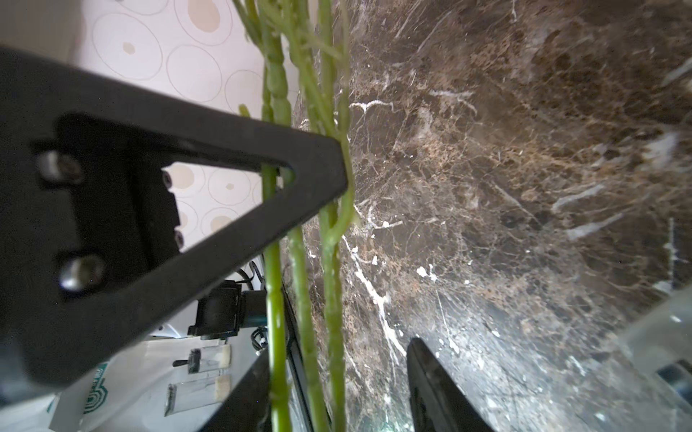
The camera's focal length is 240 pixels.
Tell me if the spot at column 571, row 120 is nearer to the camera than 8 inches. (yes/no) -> Yes.
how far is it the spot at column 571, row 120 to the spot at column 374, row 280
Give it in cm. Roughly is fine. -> Approx. 20 centimeters.
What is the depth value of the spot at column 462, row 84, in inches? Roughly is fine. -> Approx. 8 inches.
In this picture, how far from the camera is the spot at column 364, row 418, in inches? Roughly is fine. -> Approx. 10 inches.
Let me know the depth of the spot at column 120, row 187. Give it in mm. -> Approx. 62 millimeters.
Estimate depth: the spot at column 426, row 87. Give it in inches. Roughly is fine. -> Approx. 9 inches.
